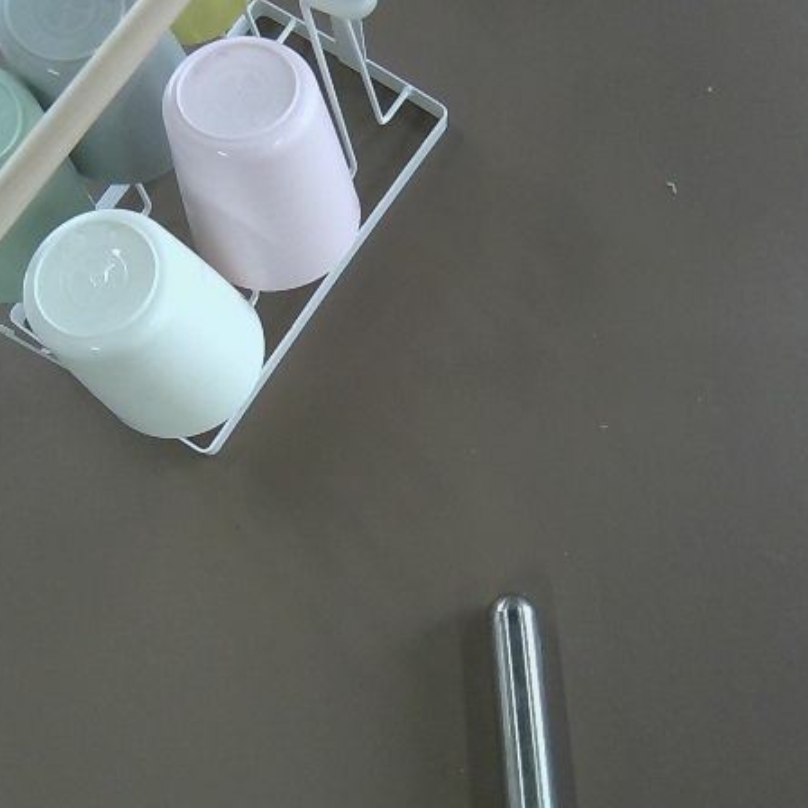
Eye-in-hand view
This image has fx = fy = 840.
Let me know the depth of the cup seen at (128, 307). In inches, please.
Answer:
11.3 in
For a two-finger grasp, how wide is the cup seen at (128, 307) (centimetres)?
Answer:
6.2 cm
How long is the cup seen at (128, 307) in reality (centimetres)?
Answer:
9.9 cm
